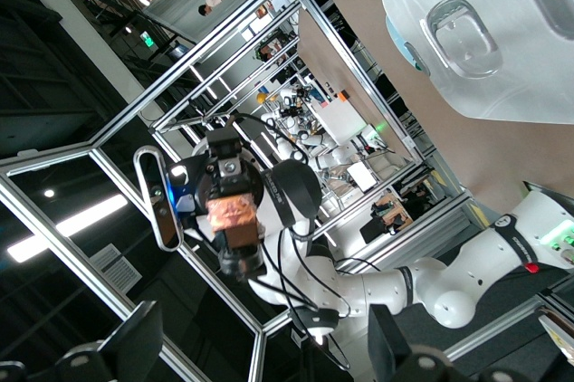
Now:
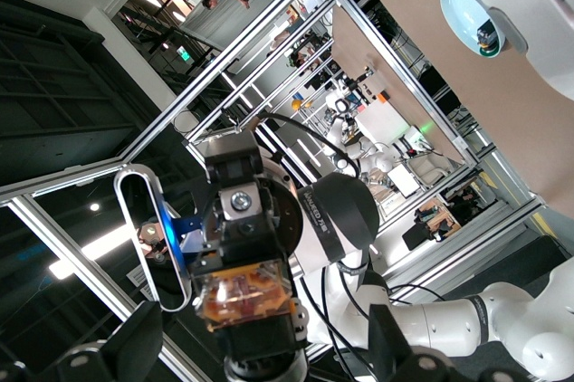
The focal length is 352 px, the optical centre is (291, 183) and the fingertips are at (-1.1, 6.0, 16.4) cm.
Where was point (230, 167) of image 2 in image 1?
[223, 147]
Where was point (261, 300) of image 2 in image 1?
[241, 215]
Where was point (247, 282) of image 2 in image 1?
[234, 206]
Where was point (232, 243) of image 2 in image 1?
[225, 185]
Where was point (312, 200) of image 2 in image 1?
[271, 179]
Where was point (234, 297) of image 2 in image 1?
[227, 213]
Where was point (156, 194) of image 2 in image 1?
[162, 167]
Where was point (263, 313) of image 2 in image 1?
[241, 223]
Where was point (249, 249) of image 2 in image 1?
[235, 188]
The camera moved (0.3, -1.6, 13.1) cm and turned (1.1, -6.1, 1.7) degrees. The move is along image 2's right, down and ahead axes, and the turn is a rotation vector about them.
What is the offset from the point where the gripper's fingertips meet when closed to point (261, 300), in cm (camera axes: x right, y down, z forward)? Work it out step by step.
In image 1: (241, 215)
Lens distortion: small
With the camera's turn undone = (241, 215) rotated by (-1.1, 6.1, -1.7) degrees = (280, 222)
Disparity in y = 222 - 300 = -78 px
Pixels from centre = 222 - 183 = 39 px
Depth = (focal length * move down - pixels from centre * move ahead) / disparity = (352 * (-1.6) - 39 * 13.1) / (-78) = (-563.2 - 510.9) / (-78) = -1074.1 / (-78) = 13.8 cm
Right of the camera = (x - centre x) * depth / focal length = (261 - 291) * 13.8 / 352 = -1.2 cm
Down from the camera = (y - centre y) * depth / focal length = (300 - 183) * 13.8 / 352 = 4.6 cm
From the fingertips = (right, down, depth) - fingertips = (-1.2, 4.6, 13.8) - (-1.1, 6.0, 16.4) = (-0.1, -1.4, -2.6) cm
Is that point where the fingertips would close? maybe
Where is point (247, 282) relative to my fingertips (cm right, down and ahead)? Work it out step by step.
In image 1: (234, 206)
Lens distortion: small
With the camera's turn undone = (234, 206) rotated by (-1.1, 6.1, -1.7) degrees = (273, 214)
Disparity in y = 214 - 282 = -68 px
Pixels from centre = 214 - 183 = 31 px
Depth = (focal length * move down - pixels from centre * move ahead) / disparity = (352 * (-1.6) - 31 * 13.1) / (-68) = (-563.2 - 406.1) / (-68) = -969.3 / (-68) = 14.3 cm
Right of the camera = (x - centre x) * depth / focal length = (247 - 291) * 14.3 / 352 = -1.8 cm
Down from the camera = (y - centre y) * depth / focal length = (282 - 183) * 14.3 / 352 = 4.0 cm
From the fingertips = (right, down, depth) - fingertips = (-1.8, 4.0, 14.3) - (-1.1, 6.0, 16.4) = (-0.7, -2.0, -2.1) cm
Is that point where the fingertips would close? no
